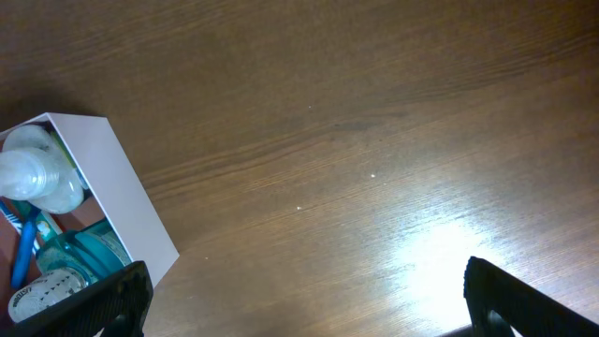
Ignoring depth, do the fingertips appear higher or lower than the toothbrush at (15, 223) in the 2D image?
lower
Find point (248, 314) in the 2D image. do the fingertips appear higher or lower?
higher
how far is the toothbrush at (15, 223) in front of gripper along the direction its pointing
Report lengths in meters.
about 0.22 m
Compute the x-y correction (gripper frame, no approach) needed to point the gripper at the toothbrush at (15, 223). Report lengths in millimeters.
327 mm to the left; 132 mm down
